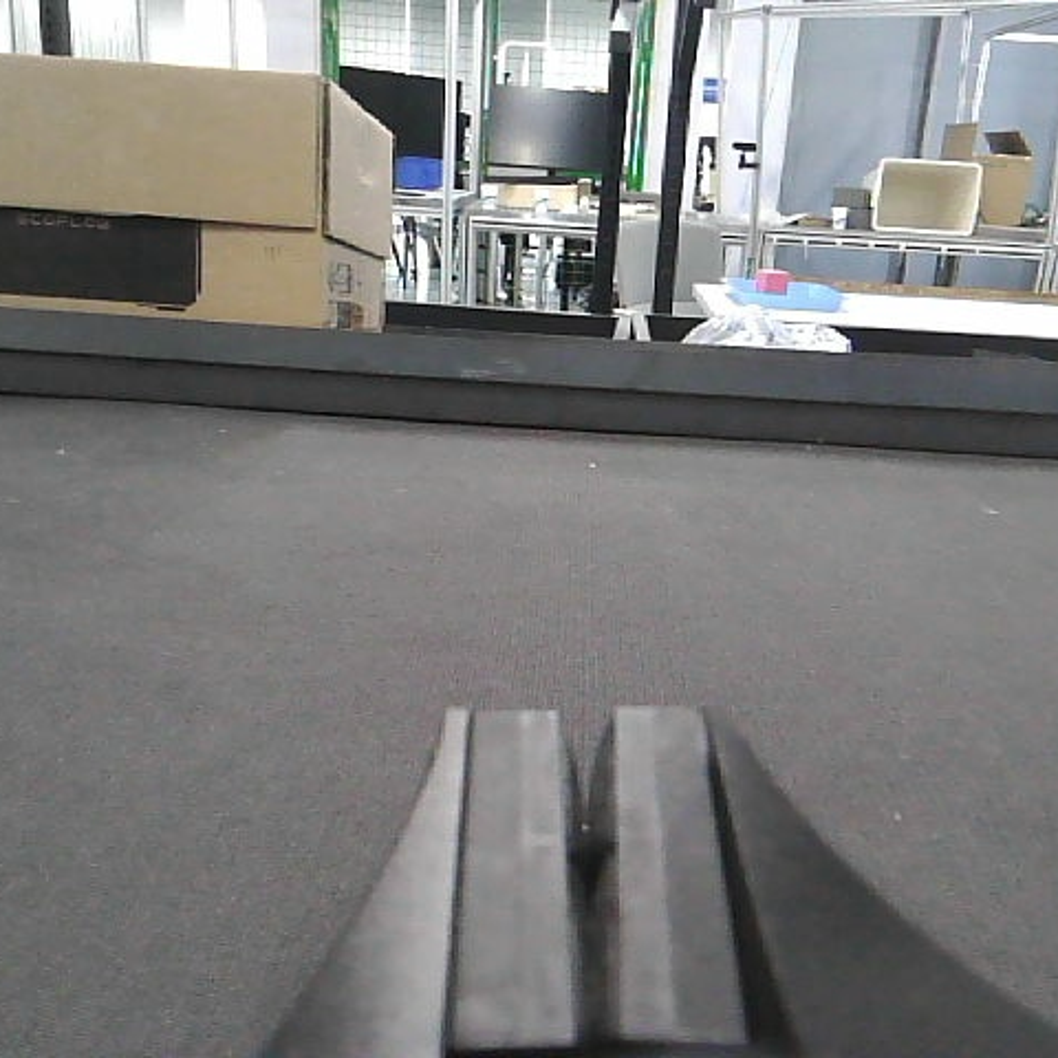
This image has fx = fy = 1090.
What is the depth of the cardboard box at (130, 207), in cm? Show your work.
Actual span ≈ 20.8 cm
Edges: (124, 311), (140, 65)
Span in pixels = √((140 - 124)² + (311 - 65)²) = 247 px
Distance from the camera = focal length · actual span / span in pixels = 1090 · 20.8 / 247 = 91.8 cm
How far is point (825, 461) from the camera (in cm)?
88.5
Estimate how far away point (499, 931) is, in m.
0.085
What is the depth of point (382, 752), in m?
0.433
